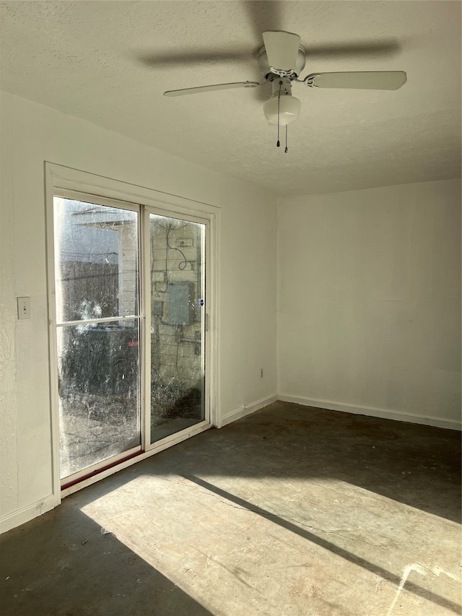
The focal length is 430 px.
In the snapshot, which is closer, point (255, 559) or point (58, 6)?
point (58, 6)

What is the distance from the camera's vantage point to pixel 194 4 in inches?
67.1

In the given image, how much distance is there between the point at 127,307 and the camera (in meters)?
3.43

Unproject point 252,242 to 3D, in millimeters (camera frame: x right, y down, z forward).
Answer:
(241, -742, 4852)

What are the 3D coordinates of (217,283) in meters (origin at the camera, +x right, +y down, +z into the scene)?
(-0.13, -0.25, 4.29)

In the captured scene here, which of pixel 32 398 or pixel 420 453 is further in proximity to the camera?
pixel 420 453

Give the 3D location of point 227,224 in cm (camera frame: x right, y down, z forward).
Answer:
(-4, -85, 441)

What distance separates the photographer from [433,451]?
3.78m

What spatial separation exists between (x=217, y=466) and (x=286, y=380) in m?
2.14

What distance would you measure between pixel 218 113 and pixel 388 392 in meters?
3.50

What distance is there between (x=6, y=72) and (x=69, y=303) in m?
1.42

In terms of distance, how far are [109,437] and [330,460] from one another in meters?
1.83

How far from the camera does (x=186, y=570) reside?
2.24 metres

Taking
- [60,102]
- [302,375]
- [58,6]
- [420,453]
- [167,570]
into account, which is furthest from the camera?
[302,375]

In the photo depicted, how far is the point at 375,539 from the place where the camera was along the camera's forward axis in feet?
8.23

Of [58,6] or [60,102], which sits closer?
[58,6]

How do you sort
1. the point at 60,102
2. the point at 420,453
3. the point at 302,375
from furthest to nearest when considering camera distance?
1. the point at 302,375
2. the point at 420,453
3. the point at 60,102

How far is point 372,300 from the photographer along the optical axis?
4.85 metres

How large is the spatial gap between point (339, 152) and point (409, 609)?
3113 millimetres

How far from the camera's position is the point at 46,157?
273 cm

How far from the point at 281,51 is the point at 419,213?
129 inches

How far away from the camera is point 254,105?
263cm

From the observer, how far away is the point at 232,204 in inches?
176
